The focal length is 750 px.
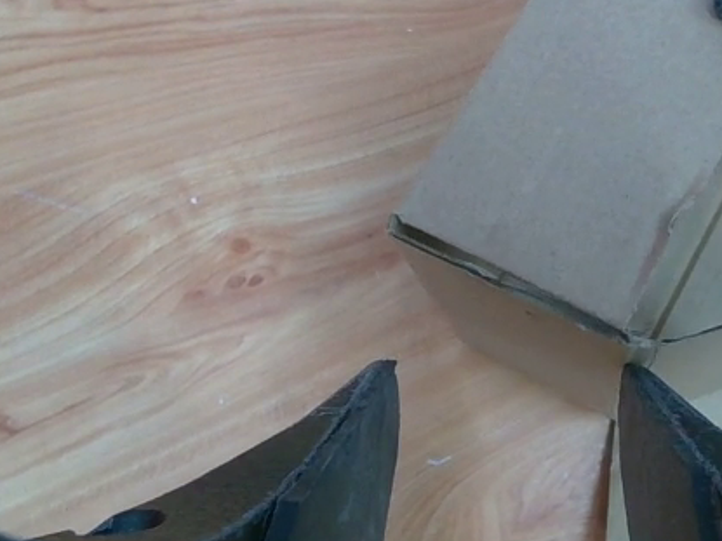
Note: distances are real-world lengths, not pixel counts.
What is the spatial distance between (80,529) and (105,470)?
16 millimetres

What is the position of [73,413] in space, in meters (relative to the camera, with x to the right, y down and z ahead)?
(-0.076, 0.039, 0.222)

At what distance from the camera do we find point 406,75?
0.792 ft

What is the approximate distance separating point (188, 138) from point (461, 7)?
0.313 feet

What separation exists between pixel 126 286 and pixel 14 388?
3.9cm

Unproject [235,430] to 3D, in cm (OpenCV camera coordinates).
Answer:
(-3.4, 4.5, 21.9)

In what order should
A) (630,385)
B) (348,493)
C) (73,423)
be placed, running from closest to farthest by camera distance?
(348,493) < (630,385) < (73,423)

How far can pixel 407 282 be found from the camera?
22.7cm

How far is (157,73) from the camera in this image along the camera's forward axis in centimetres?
24.4

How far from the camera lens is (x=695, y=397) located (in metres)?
0.22

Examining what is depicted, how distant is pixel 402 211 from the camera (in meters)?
0.14

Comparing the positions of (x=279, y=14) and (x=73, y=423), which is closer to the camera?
(x=73, y=423)

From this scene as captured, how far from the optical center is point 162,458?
0.717ft

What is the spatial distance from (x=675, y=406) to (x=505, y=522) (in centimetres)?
11.1

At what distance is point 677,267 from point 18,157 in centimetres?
19.9

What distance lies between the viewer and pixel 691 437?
0.318 feet

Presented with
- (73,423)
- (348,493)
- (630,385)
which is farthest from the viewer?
(73,423)

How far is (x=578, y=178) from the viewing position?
128mm

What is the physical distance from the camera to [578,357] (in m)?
0.15

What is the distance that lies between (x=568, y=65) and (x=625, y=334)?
2.05 inches

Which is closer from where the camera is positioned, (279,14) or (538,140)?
(538,140)

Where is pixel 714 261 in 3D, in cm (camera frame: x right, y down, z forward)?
(11.2, -0.3, 22.5)

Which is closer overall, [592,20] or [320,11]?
[592,20]
